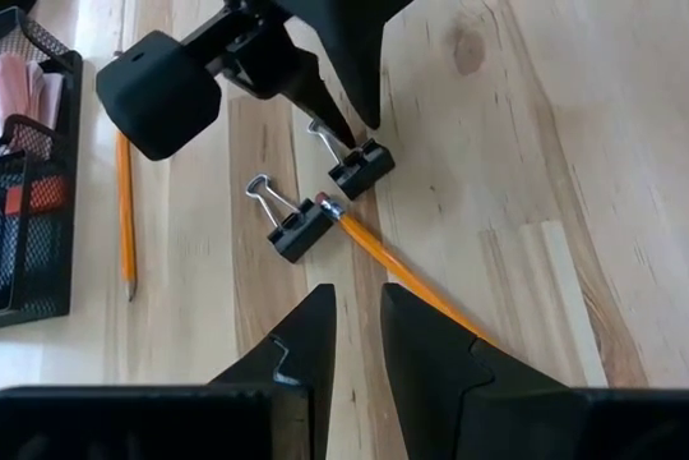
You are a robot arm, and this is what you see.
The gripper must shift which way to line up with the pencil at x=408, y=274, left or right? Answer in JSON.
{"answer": "right"}
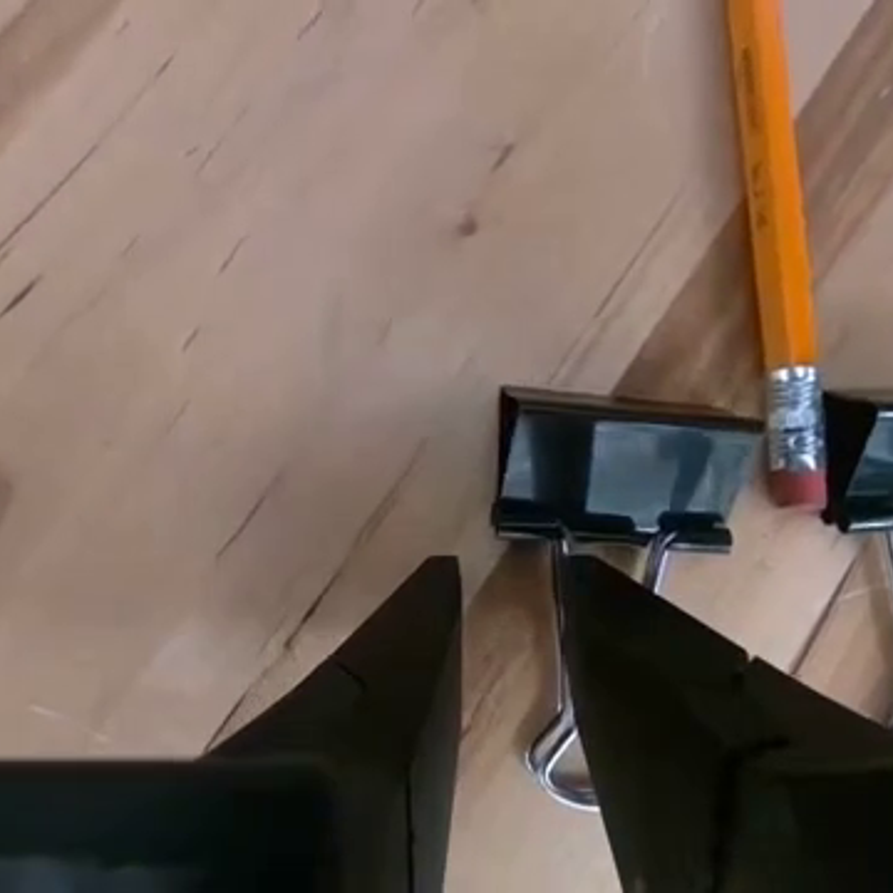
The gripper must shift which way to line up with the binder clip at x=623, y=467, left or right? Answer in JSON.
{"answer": "right"}
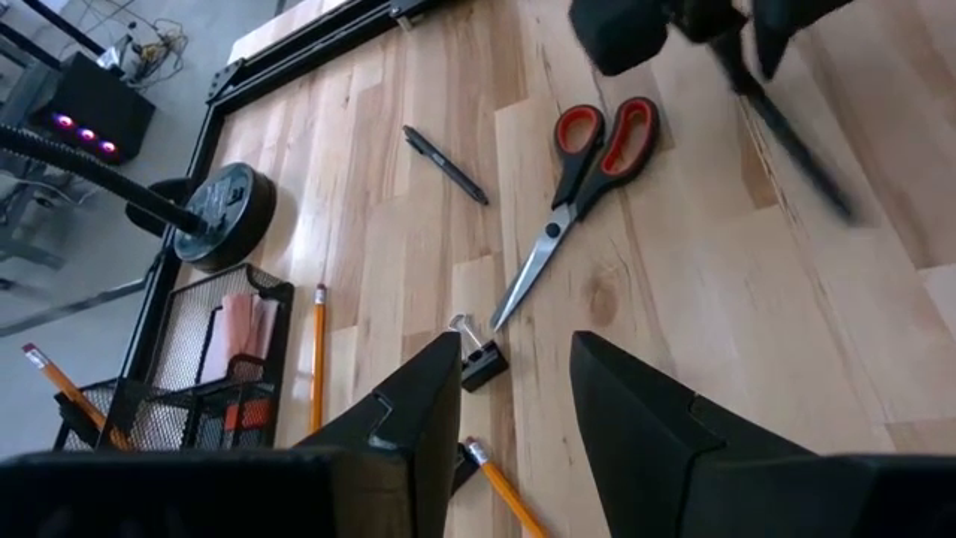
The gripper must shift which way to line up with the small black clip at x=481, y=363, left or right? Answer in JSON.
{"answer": "left"}
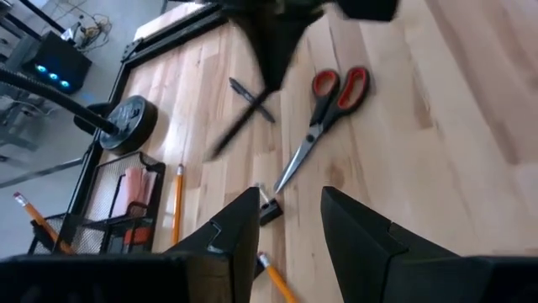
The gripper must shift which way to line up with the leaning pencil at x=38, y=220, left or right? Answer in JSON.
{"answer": "left"}
